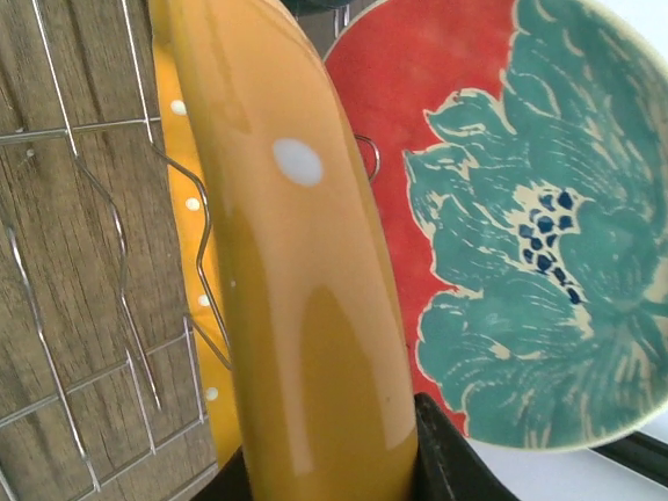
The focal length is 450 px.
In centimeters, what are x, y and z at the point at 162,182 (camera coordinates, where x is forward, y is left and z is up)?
(23.4, 8.8, 3.5)

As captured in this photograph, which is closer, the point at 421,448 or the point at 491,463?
the point at 421,448

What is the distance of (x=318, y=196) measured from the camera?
0.213 feet

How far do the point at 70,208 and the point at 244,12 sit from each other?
175mm

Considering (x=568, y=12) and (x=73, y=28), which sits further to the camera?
(x=73, y=28)

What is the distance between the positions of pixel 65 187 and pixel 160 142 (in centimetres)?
4.9

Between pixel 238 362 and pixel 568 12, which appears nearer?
pixel 238 362

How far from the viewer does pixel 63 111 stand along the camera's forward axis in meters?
0.19

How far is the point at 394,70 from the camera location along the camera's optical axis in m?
0.21

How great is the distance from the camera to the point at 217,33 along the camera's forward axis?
6.3 centimetres

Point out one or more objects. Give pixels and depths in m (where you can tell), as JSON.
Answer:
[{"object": "rack wires", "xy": [116, 269]}, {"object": "red-and-teal plate", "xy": [557, 211], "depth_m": 0.178}, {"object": "orange dotted plate", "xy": [302, 269], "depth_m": 0.061}]

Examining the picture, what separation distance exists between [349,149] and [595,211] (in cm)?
13.2

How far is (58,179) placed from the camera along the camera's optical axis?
0.651ft

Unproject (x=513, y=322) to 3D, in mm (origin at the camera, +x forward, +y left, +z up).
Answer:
(208, -84, -34)

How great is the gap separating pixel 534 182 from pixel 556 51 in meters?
0.05

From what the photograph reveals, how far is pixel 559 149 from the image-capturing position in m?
0.17

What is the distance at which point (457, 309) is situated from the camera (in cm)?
23.1

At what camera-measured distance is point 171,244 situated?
24.7 centimetres
